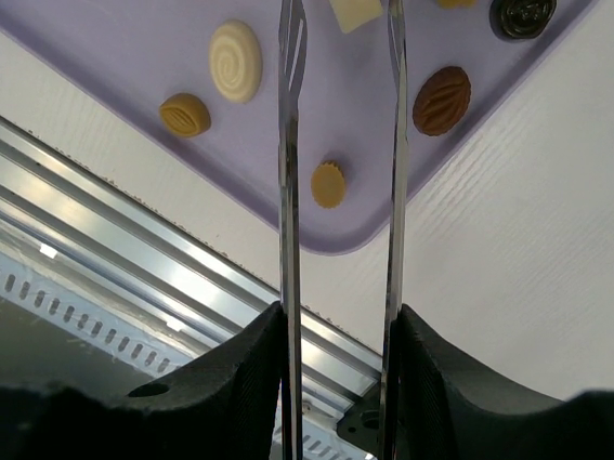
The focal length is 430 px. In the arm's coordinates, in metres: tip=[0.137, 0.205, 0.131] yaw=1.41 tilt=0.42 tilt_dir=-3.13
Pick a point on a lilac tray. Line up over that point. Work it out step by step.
Lilac tray: pixel (133, 53)
Going straight down, the gripper lands at: (358, 202)
Offset right in the picture ≈ -0.119 m
Offset up in the picture ≈ 0.080 m
Picture right, in the arm's axes = (cos(yaw), sin(yaw)) = (cos(1.41), sin(1.41)) = (0.160, 0.987)
Picture up, in the arm's axes = (-sin(yaw), cos(yaw)) = (-0.987, 0.160)
Move = offset right × picture right + offset up × picture up = -0.119 × (0.160, 0.987) + 0.080 × (-0.987, 0.160) = (-0.098, -0.105) m
New position = tip + move = (0.137, 0.205) + (-0.098, -0.105) = (0.039, 0.100) m
Distance to move = √((-0.098)² + (-0.105)²) = 0.144 m
Lined up before the move (within 0.02 m)? 0.144 ≥ 0.02, so no
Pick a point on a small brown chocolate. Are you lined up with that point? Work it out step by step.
Small brown chocolate: pixel (444, 97)
Going straight down, the gripper lands at: (358, 202)
Offset right in the picture ≈ 0.043 m
Offset up in the picture ≈ 0.062 m
Picture right, in the arm's axes = (cos(yaw), sin(yaw)) = (cos(1.41), sin(1.41)) = (0.160, 0.987)
Picture up, in the arm's axes = (-sin(yaw), cos(yaw)) = (-0.987, 0.160)
Move = offset right × picture right + offset up × picture up = 0.043 × (0.160, 0.987) + 0.062 × (-0.987, 0.160) = (-0.054, 0.052) m
New position = tip + move = (0.137, 0.205) + (-0.054, 0.052) = (0.083, 0.257) m
Distance to move = √((-0.054)² + 0.052²) = 0.075 m
Lined up (within 0.02 m)? 0.075 ≥ 0.02, so no
